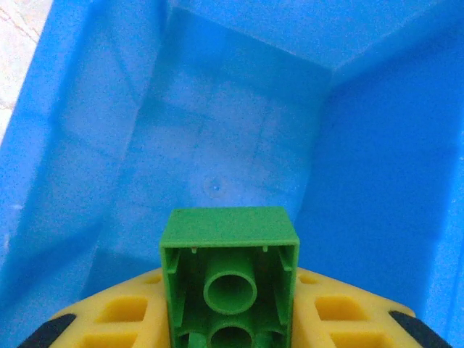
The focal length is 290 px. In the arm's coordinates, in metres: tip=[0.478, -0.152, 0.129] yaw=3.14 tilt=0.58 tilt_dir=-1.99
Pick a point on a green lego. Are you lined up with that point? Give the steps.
Green lego: pixel (229, 239)
Where the gripper would land: (230, 282)
Error right in the image ≈ -0.008 m
Error up in the image ≈ 0.019 m
Image right, in the arm's axes = (cos(yaw), sin(yaw)) = (cos(3.14), sin(3.14)) = (-1.000, 0.002)
Image up, in the arm's axes = (-sin(yaw), cos(yaw)) = (-0.002, -1.000)
Move = error right × image right + error up × image up = -0.008 × (-1.000, 0.002) + 0.019 × (-0.002, -1.000) = (0.008, -0.019) m
New position = tip + move = (0.478, -0.152) + (0.008, -0.019) = (0.486, -0.171) m
Length of the move = √(0.008² + (-0.019)²) = 0.021 m
Lined up (within 0.02 m)? 0.021 ≥ 0.02, so no
